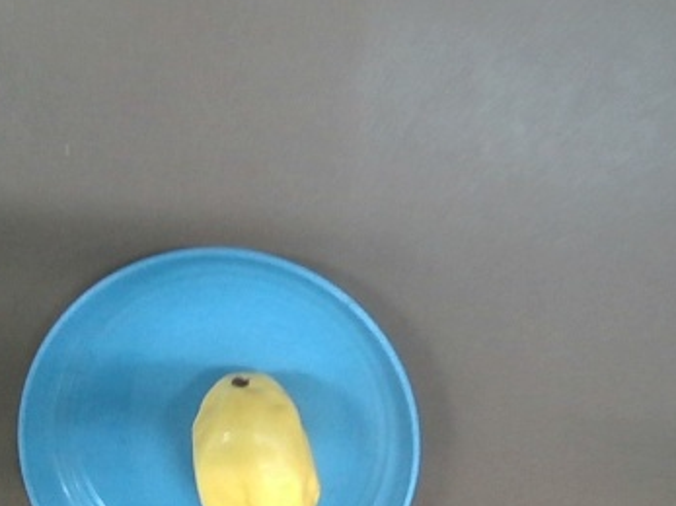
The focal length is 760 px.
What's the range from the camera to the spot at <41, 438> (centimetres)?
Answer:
Roughly 37 centimetres from the viewpoint.
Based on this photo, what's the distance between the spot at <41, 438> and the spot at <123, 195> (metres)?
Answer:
approx 0.13 metres
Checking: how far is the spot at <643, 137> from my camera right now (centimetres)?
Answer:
Roughly 36 centimetres from the viewpoint.
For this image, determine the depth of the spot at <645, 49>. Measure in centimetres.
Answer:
About 36 centimetres.
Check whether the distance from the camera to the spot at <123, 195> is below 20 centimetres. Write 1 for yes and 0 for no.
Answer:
0
